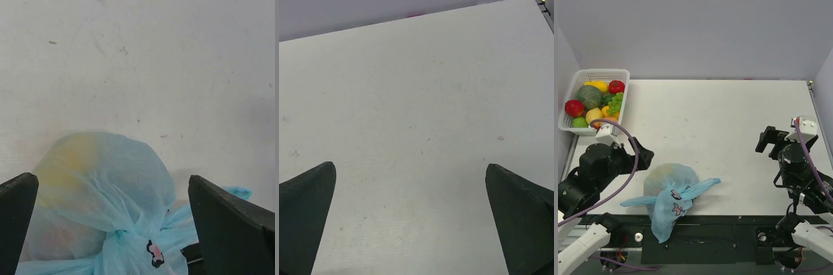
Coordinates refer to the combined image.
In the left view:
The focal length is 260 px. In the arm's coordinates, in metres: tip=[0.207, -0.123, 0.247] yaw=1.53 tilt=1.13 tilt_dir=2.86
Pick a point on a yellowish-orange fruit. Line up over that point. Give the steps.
Yellowish-orange fruit: at (67, 165)
Spot straight below the gripper: (47, 188)
Error right in the image ~ 0.021 m
Error up in the image ~ 0.029 m
Image right, in the arm's axes = (cos(yaw), sin(yaw)) = (cos(1.53), sin(1.53)) = (0.041, 0.999)
Image up, in the arm's axes = (-sin(yaw), cos(yaw)) = (-0.999, 0.041)
Move = error right * image right + error up * image up = 0.021 * (0.041, 0.999) + 0.029 * (-0.999, 0.041) = (-0.028, 0.022) m
Goal = tip + move = (0.207, -0.123) + (-0.028, 0.022) = (0.179, -0.101) m
Length of the move = sqrt((-0.028)**2 + 0.022**2) = 0.036 m
Lined up before moving (within 0.02 m)? 0.036 >= 0.02, so no
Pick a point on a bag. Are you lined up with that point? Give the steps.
Bag: at (113, 201)
Spot straight below the gripper: (47, 188)
Error right in the image ~ 0.066 m
Error up in the image ~ -0.013 m
Image right, in the arm's axes = (cos(yaw), sin(yaw)) = (cos(1.53), sin(1.53)) = (0.041, 0.999)
Image up, in the arm's axes = (-sin(yaw), cos(yaw)) = (-0.999, 0.041)
Move = error right * image right + error up * image up = 0.066 * (0.041, 0.999) + (-0.013) * (-0.999, 0.041) = (0.016, 0.065) m
Goal = tip + move = (0.207, -0.123) + (0.016, 0.065) = (0.223, -0.058) m
Length of the move = sqrt(0.016**2 + 0.065**2) = 0.067 m
Lined up (within 0.02 m)? 0.067 >= 0.02, so no
